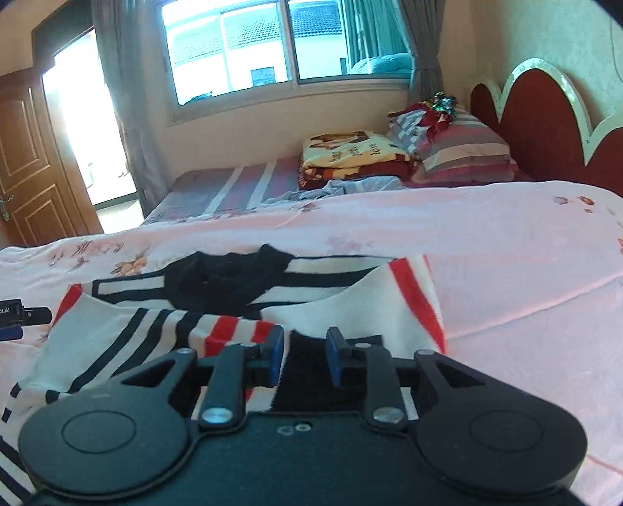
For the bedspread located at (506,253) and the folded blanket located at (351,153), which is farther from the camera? The folded blanket.
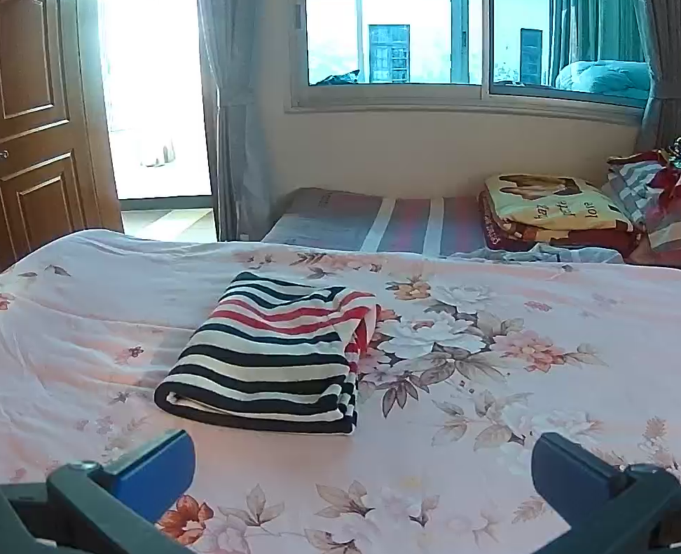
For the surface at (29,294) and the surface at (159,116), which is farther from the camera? The surface at (159,116).
